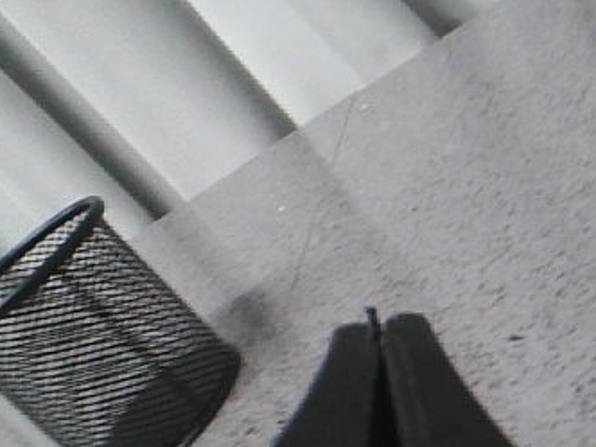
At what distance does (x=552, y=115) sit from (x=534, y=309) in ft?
0.430

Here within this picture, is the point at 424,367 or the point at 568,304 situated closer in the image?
the point at 424,367

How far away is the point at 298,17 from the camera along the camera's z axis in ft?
1.979

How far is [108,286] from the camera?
0.368m

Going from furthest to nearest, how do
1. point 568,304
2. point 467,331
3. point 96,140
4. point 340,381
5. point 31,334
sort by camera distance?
point 96,140
point 31,334
point 467,331
point 568,304
point 340,381

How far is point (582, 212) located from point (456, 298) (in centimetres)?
5.5

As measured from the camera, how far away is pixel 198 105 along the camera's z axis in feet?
2.204

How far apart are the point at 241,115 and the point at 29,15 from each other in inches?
6.51

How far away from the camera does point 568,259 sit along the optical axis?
0.291 metres

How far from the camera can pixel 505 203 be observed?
351 millimetres

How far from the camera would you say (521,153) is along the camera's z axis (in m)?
0.374

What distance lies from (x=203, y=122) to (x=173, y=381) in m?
0.331

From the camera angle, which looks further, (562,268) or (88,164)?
(88,164)

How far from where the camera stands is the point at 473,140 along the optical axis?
0.421 meters

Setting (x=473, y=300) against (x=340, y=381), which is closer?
(x=340, y=381)

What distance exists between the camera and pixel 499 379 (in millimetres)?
269

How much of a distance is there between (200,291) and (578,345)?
0.984ft

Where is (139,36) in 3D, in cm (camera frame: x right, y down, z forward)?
(-11.6, -13.7, 65.0)

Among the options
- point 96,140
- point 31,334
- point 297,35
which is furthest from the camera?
point 96,140

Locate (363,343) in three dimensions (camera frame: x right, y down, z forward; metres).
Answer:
(0.008, 0.014, 0.105)

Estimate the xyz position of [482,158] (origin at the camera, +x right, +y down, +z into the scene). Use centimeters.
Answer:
(8.5, -2.9, 39.9)

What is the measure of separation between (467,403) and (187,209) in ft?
1.990

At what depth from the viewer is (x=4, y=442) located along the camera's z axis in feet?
1.798
